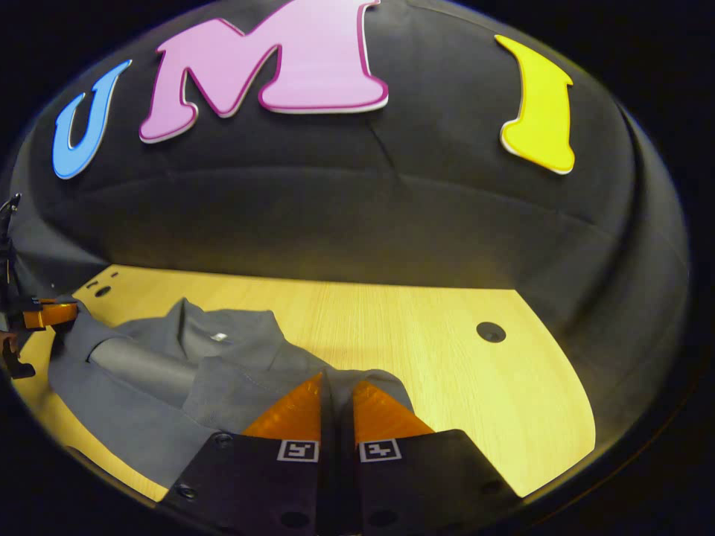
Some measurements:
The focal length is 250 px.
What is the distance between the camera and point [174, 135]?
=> 0.213 meters
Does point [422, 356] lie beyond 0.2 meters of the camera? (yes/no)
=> yes
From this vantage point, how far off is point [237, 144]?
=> 0.247 meters
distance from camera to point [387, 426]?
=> 0.081 meters
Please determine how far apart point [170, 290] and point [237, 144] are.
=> 0.348 meters
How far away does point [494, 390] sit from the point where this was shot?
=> 0.227 meters
